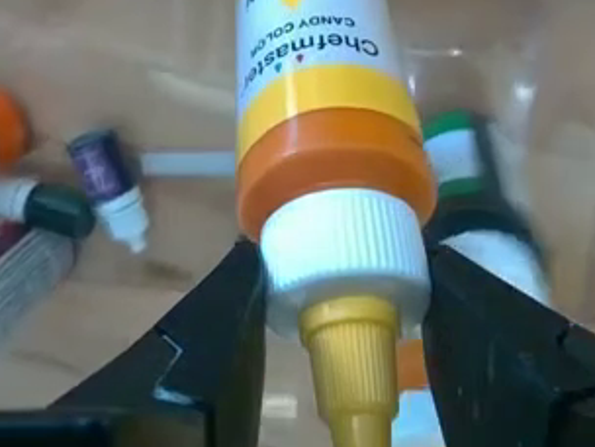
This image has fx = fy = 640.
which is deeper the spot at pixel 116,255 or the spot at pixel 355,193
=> The spot at pixel 116,255.
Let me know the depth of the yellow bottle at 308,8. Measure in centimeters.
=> 11.7 cm.
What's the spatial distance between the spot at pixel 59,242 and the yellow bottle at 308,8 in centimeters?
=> 18.1 cm.
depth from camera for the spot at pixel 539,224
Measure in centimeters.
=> 23.3 cm.
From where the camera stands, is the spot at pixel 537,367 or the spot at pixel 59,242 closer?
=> The spot at pixel 537,367.
